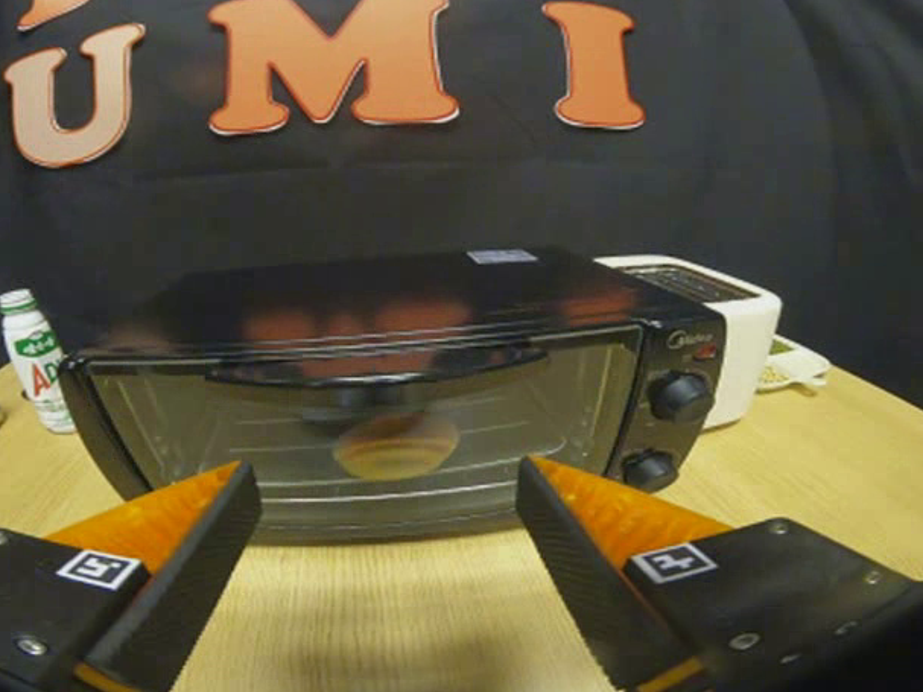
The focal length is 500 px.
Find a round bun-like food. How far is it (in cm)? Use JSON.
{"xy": [393, 447], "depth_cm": 23.6}
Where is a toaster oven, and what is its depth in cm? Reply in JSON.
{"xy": [371, 374], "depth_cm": 19.6}
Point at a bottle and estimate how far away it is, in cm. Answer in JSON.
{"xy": [34, 352], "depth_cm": 38.8}
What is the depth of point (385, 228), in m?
0.748
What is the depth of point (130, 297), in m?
0.773
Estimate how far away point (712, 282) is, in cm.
40.4
